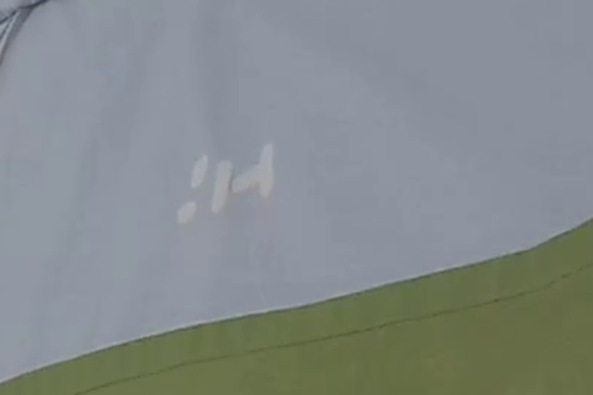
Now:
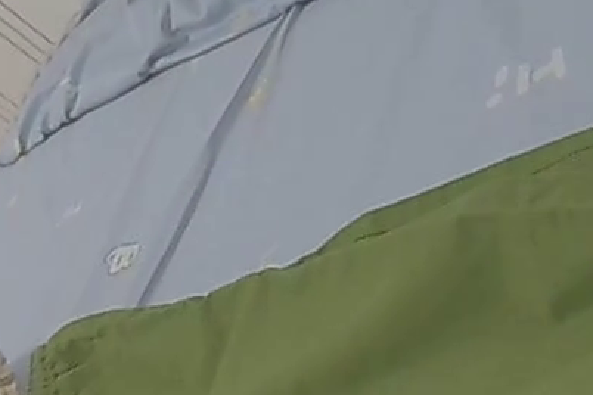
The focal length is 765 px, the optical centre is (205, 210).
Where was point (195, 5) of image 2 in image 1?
out of view
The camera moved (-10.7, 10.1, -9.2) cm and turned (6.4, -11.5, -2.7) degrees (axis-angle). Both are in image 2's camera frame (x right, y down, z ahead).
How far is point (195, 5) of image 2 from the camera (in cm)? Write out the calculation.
In image 1: out of view, so can't triangulate
Depth: about 89.3 cm
